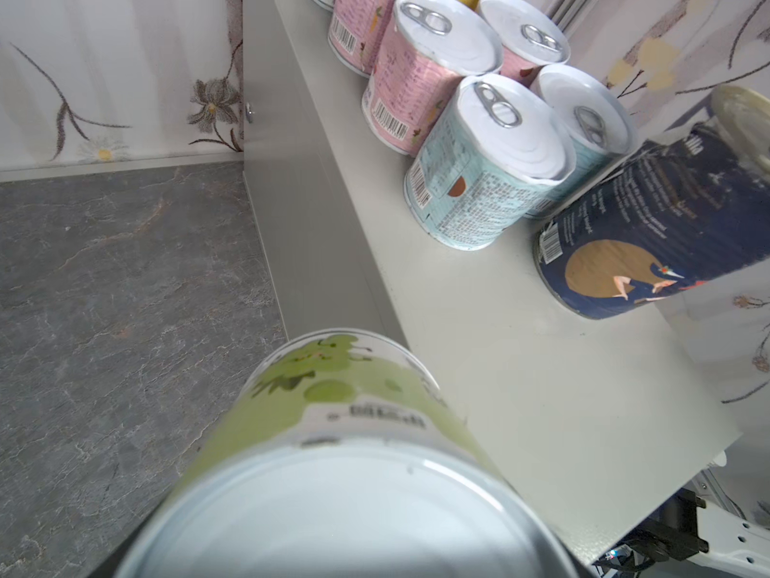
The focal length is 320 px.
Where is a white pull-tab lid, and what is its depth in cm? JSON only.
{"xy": [517, 129], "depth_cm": 17.2}
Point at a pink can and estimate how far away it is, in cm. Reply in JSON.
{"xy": [440, 45], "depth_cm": 18.6}
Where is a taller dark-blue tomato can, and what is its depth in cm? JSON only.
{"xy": [690, 213], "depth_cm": 14.7}
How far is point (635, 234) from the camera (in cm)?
16.7
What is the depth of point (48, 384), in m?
0.41
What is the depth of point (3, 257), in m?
0.45
